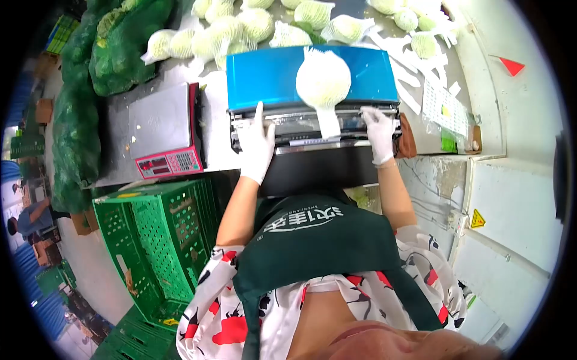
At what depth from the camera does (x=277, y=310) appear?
17.6 cm

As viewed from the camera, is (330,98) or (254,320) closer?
(254,320)

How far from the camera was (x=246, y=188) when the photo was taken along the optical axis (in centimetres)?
39.5

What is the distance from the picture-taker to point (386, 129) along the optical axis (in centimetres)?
36.8

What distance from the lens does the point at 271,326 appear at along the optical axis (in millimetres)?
162

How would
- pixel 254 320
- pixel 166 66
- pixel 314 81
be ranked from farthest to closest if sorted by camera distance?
1. pixel 166 66
2. pixel 314 81
3. pixel 254 320

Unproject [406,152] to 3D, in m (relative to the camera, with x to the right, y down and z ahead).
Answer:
(0.466, -0.101, 0.592)

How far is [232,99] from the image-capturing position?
0.438 metres

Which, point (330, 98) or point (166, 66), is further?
point (166, 66)

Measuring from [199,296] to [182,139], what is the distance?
45.7 cm

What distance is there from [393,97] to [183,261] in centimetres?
75.9

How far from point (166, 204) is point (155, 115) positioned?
32.9 centimetres

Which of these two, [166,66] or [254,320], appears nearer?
[254,320]

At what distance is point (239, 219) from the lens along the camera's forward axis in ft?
1.269

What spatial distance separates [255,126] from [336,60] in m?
0.239

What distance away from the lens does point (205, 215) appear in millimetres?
602

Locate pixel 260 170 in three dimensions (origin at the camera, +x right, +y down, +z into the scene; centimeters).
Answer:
(-5.4, -1.9, 39.9)

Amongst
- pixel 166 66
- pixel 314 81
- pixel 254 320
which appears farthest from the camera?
pixel 166 66

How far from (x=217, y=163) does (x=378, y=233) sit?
0.567 m

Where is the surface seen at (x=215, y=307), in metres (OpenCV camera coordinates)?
(-0.094, 0.174, 0.191)

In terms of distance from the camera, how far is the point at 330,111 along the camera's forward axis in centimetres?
40.2

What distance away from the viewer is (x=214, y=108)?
1.945ft

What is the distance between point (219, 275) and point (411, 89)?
872mm
